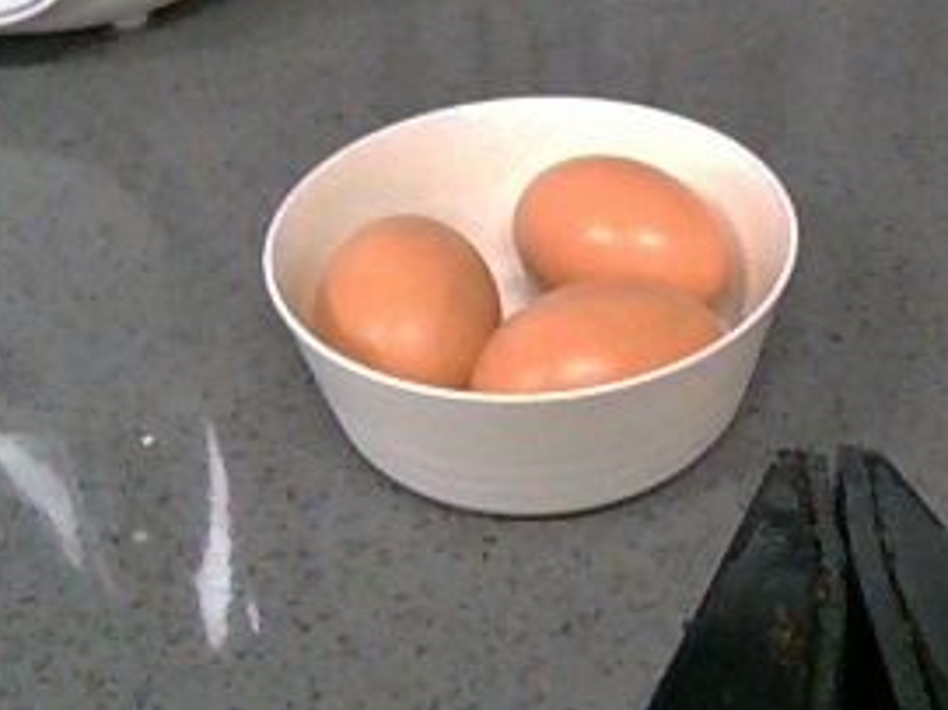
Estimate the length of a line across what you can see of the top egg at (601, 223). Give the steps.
Actual size ≈ 5.3 cm
Opposite edges: (517, 214), (729, 238)
Size in pixels = √((729 - 517)² + (238 - 214)²) = 213 px
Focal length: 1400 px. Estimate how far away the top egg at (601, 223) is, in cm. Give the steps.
Distance = focal length × actual size / size in pixels = 1400 × 5.3 / 213 = 34.8 cm
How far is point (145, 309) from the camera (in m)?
0.364
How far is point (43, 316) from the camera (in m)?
0.360
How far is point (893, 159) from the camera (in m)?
0.432
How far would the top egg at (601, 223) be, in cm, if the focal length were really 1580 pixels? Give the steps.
Distance = focal length × actual size / size in pixels = 1580 × 5.3 / 213 = 39.3 cm
